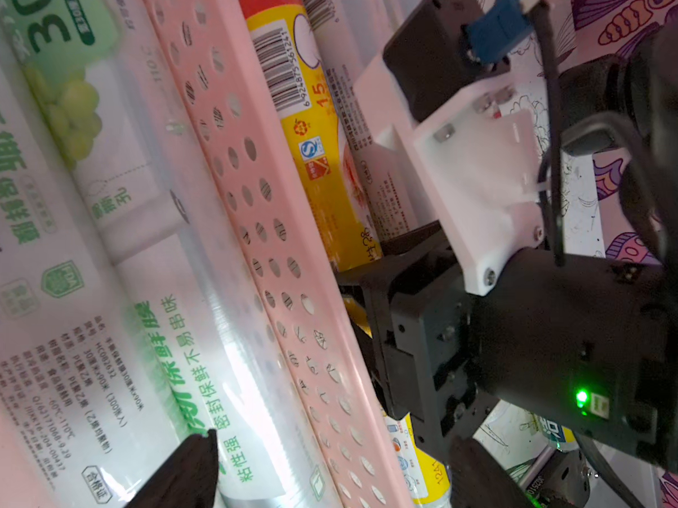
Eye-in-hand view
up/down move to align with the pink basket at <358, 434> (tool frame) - down by 4 centimeters
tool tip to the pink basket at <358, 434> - 6 centimeters
